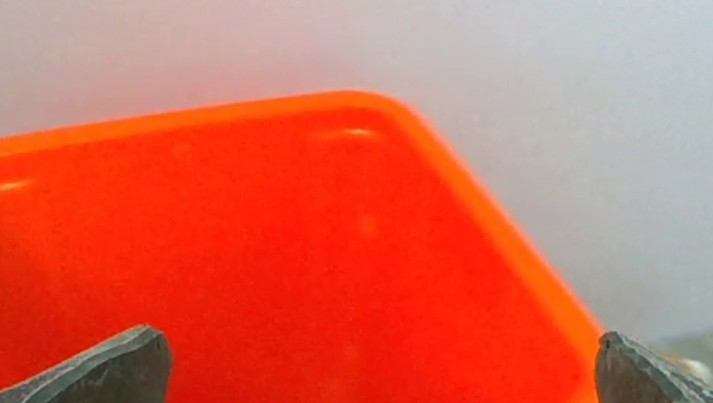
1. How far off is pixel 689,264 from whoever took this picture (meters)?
It's roughly 0.777 m from the lens.
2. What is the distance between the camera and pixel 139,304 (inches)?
Maybe 20.5 in.
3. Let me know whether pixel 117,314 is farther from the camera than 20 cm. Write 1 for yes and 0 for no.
1
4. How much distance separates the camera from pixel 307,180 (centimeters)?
I'd estimate 52.1 cm.
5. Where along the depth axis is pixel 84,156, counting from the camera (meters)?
Looks like 0.457 m.
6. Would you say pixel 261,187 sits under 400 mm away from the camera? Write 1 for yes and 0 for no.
0
